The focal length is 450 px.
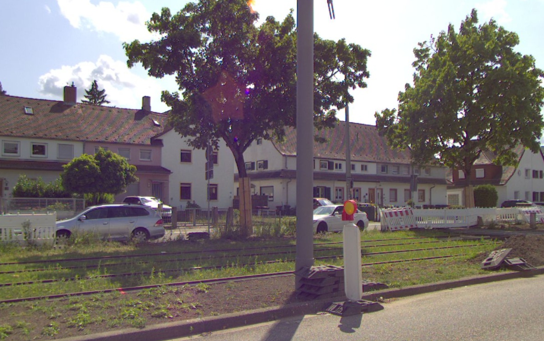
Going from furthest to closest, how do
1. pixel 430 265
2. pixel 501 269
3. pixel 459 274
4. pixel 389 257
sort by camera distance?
pixel 389 257, pixel 430 265, pixel 501 269, pixel 459 274

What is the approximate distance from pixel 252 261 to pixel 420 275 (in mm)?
3477

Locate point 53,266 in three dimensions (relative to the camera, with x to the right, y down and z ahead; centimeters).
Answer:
(-473, 199, 916)

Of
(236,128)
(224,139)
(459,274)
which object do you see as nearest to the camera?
(459,274)

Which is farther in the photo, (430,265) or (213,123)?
(213,123)

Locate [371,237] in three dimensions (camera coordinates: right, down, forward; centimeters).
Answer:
(382, 250, 1797)

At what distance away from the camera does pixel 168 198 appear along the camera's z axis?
3495 cm

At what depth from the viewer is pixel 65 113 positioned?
108 feet

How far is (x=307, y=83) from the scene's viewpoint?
7.34 metres

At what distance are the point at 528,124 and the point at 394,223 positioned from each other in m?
13.6

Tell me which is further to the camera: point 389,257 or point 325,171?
point 325,171

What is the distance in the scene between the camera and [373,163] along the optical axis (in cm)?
5024

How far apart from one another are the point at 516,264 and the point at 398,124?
1974 cm

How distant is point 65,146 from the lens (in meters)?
30.4

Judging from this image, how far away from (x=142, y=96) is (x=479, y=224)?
90.6 feet

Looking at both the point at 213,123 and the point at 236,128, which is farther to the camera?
the point at 213,123

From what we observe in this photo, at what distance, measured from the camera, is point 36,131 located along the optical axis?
29.6 m

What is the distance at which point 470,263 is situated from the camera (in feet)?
34.7

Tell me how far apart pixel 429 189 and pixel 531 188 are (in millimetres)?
16448

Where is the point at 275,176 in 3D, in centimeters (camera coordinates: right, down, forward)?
(24, 57, 4274)

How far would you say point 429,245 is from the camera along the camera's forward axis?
14584 mm

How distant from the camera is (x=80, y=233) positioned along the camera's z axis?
13611mm

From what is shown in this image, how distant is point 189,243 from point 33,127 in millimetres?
21082
